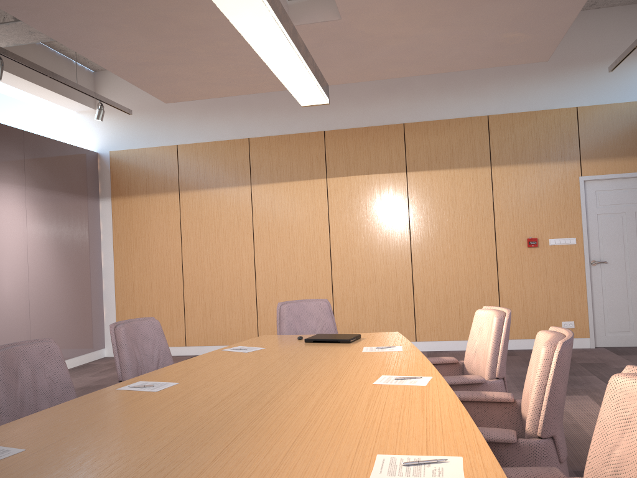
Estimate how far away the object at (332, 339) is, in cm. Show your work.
Opposite edges: (304, 338), (360, 338)
True size ≈ 37.2 cm
Size in the image = 360 - 304 = 56 px
Focal length ≈ 550 px
Distance from the camera = focal length · true size / size in the image = 550 · 37.2 / 56 = 365.4 cm
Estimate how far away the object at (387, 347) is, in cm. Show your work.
Opposite edges: (376, 347), (394, 346)
True size ≈ 10.9 cm
Size in the image = √((394 - 376)² + (347 - 346)²) = 18 px
Distance from the camera = focal length · true size / size in the image = 550 · 10.9 / 18 = 333.1 cm
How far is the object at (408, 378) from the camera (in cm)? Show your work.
Opposite edges: (394, 378), (422, 377)
True size ≈ 12.1 cm
Size in the image = √((422 - 394)² + (378 - 377)²) = 28 px
Distance from the camera = focal length · true size / size in the image = 550 · 12.1 / 28 = 237.7 cm
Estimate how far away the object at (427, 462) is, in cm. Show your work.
Opposite edges: (402, 464), (447, 459)
True size ≈ 12.2 cm
Size in the image = √((447 - 402)² + (464 - 459)²) = 45 px
Distance from the camera = focal length · true size / size in the image = 550 · 12.2 / 45 = 149.1 cm
